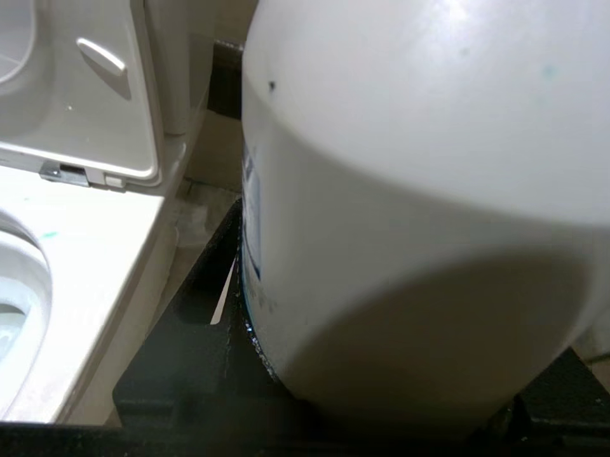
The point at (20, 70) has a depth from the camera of 363 millimetres.
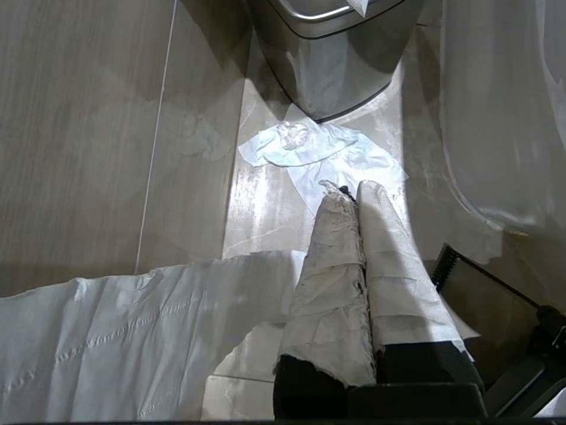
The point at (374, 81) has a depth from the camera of 538 millimetres.
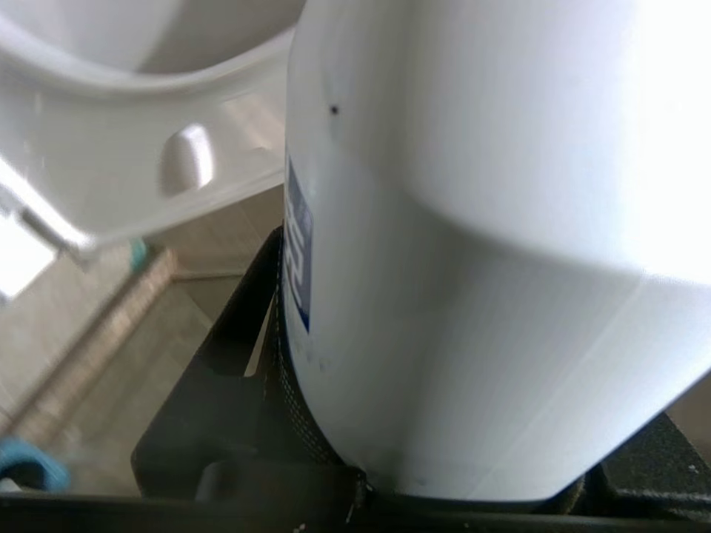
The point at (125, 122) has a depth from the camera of 251 millimetres.
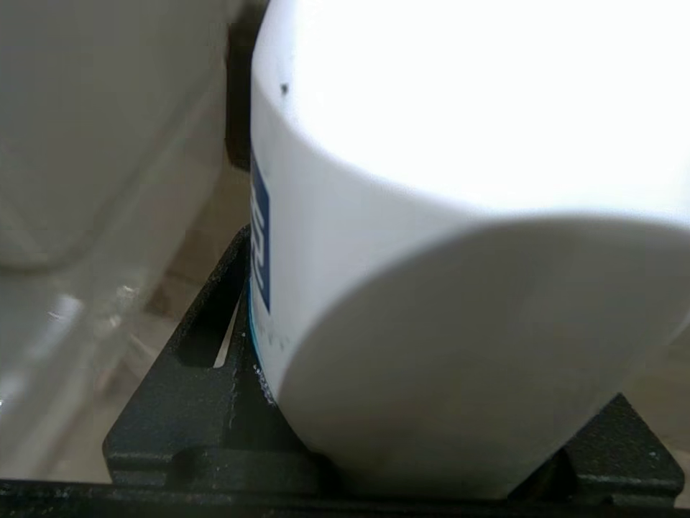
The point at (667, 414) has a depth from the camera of 491 millimetres.
